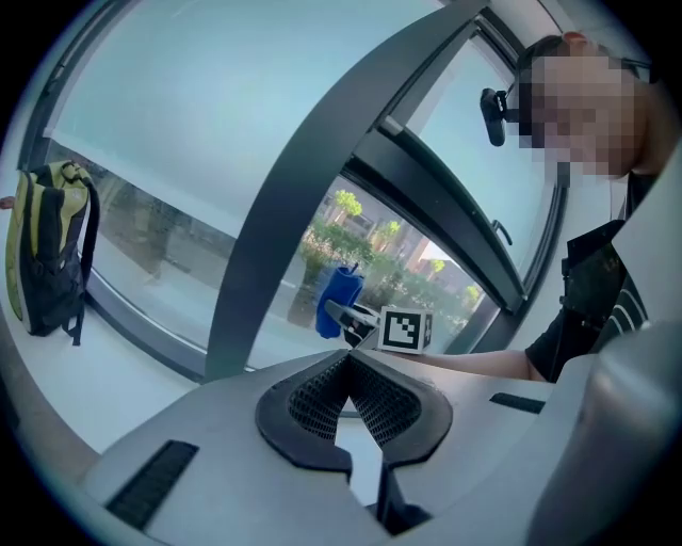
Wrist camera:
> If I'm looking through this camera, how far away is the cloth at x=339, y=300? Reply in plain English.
The cloth at x=339, y=300 sits 12.1 inches from the camera.
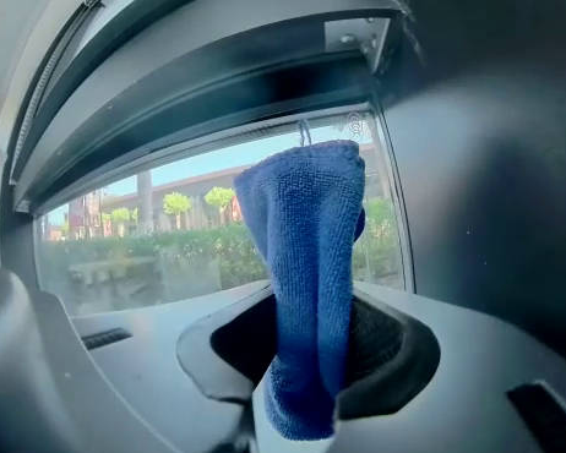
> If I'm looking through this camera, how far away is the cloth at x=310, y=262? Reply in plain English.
The cloth at x=310, y=262 sits 3.3 inches from the camera.
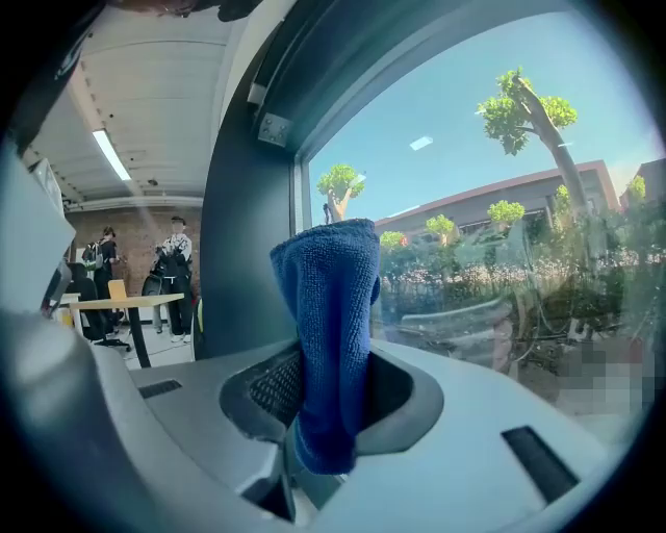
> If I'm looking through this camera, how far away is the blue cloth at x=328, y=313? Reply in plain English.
The blue cloth at x=328, y=313 sits 3.0 inches from the camera.
